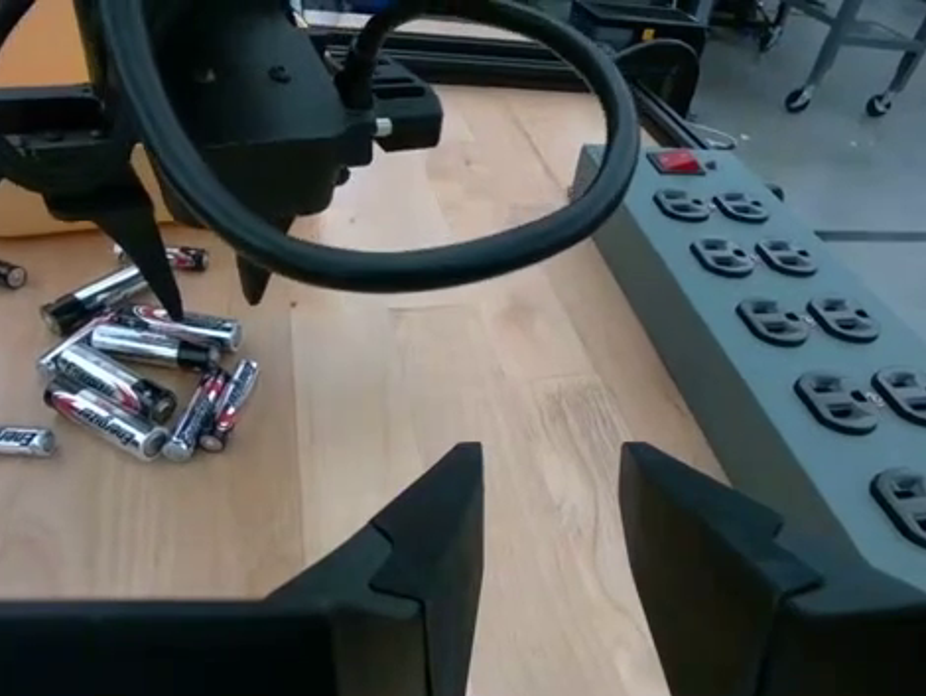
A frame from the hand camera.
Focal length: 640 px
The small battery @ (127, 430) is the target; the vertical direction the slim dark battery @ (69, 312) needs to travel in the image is down.
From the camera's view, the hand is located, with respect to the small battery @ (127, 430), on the right.
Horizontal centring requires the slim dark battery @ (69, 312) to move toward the right.
